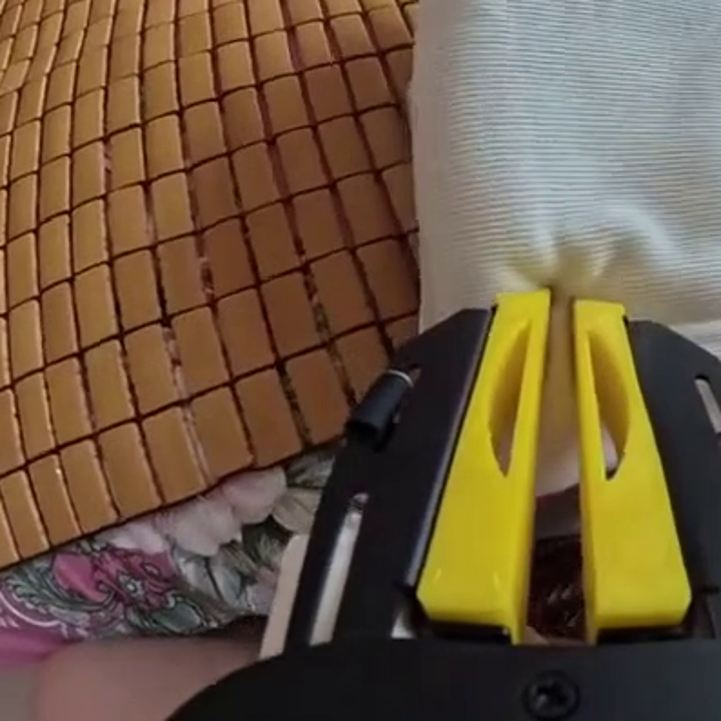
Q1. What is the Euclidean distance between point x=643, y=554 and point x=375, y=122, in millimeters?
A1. 284

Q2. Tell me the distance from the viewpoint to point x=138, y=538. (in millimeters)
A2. 255

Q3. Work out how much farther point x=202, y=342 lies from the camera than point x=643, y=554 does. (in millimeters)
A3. 207

